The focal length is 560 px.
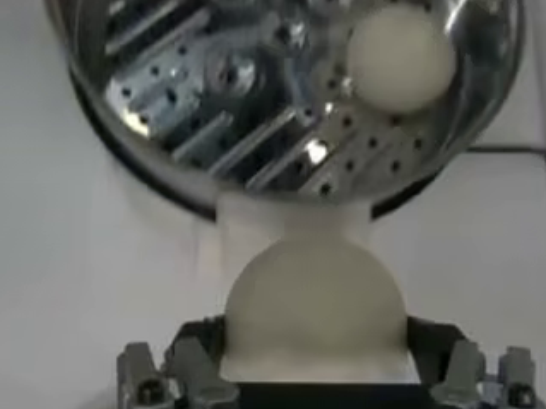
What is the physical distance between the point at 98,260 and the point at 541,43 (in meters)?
0.517

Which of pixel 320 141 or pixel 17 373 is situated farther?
pixel 17 373

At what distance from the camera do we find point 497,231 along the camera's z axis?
53.8 cm

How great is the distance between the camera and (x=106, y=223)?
495 mm

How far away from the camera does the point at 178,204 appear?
352 millimetres

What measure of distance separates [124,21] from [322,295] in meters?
0.259

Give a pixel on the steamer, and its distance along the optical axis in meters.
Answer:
[165, 86], 0.379 meters

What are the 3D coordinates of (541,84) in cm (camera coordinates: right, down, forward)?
(29.1, -13.0, 59.4)

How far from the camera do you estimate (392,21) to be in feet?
1.208

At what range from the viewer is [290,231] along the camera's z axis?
0.308m

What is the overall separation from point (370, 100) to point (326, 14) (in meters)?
0.077

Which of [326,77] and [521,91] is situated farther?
[521,91]

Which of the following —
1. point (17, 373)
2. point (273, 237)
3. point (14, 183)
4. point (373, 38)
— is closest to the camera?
point (273, 237)

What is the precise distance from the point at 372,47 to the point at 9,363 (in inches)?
14.47

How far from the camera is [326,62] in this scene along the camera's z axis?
0.399 metres

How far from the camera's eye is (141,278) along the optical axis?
1.588ft

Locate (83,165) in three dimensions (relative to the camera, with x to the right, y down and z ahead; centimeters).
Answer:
(-17.0, -3.6, 50.9)

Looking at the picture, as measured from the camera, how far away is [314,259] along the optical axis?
0.777 feet
